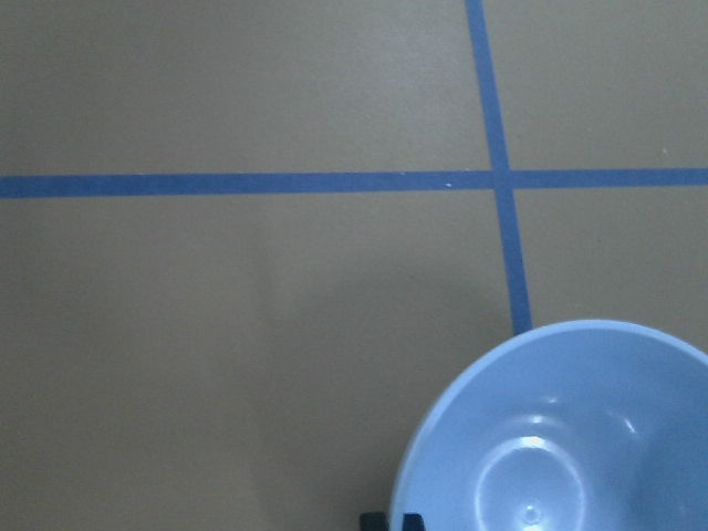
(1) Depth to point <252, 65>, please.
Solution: I'd say 25 centimeters.
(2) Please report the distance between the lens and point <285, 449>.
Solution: Its depth is about 21 centimeters.
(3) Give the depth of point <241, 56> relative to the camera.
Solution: It's 25 centimeters away.
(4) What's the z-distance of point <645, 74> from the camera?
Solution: Maybe 28 centimeters.
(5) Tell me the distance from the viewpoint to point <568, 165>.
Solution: Roughly 26 centimeters.
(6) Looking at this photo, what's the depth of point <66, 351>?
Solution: That's 21 centimeters.
